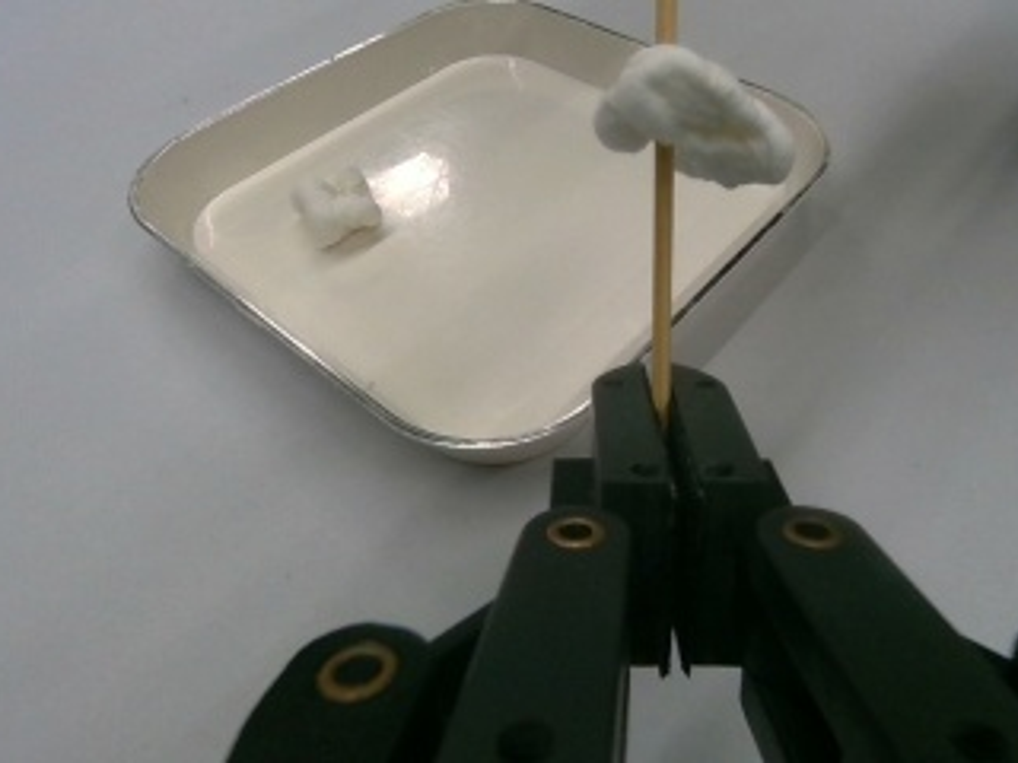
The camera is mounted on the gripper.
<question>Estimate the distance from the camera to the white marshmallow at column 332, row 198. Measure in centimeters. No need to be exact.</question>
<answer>18</answer>
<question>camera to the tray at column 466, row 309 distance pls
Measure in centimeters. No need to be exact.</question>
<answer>18</answer>
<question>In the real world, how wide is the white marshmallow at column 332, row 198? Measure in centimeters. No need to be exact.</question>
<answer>2</answer>
